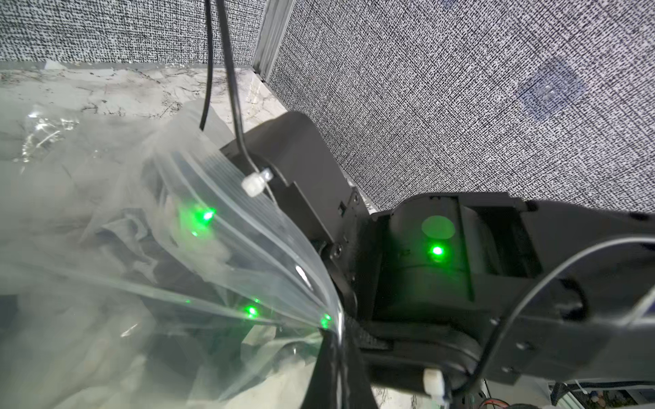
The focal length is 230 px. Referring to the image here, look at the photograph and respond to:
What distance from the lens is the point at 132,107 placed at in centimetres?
32.0

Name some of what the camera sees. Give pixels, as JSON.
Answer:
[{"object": "vacuum bag", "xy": [248, 230]}]

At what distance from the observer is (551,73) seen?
344 mm

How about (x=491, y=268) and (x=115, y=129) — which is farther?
(x=115, y=129)

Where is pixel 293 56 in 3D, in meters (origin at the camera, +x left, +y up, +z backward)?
(0.095, 0.333, -0.533)

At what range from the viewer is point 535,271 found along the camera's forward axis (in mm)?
87

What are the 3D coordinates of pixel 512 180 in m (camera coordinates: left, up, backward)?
(-0.331, 0.049, -0.426)

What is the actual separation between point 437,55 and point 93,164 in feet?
1.704

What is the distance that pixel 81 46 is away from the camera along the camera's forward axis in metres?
0.326

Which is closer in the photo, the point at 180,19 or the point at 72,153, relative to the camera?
the point at 72,153

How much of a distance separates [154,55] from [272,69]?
250 mm

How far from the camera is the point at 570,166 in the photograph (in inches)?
14.86

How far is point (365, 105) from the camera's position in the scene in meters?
0.500

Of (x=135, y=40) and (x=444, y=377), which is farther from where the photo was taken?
(x=135, y=40)

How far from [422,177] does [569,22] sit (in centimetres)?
29.1

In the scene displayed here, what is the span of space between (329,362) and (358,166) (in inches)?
20.56

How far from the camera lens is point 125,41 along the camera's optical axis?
1.178ft

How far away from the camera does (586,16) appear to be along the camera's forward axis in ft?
1.006
